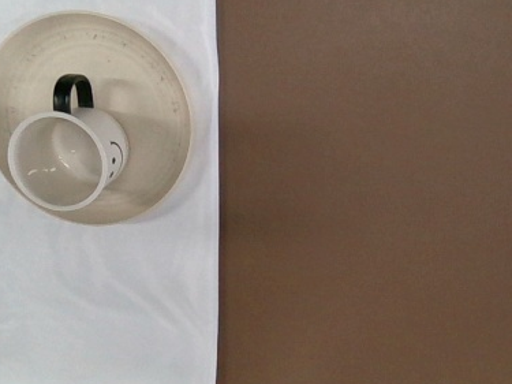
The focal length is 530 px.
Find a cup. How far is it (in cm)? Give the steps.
Pixel: (67, 153)
Endpoints: (25, 194), (103, 111)
Size in pixels = sqrt((103 - 25)**2 + (194 - 111)**2) = 114 px
Real size ~ 11.4 cm
Distance = focal length * real size / size in pixels = 530 * 11.4 / 114 = 53.0 cm
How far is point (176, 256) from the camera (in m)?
0.619
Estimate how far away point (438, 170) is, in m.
0.587
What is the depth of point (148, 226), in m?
0.611
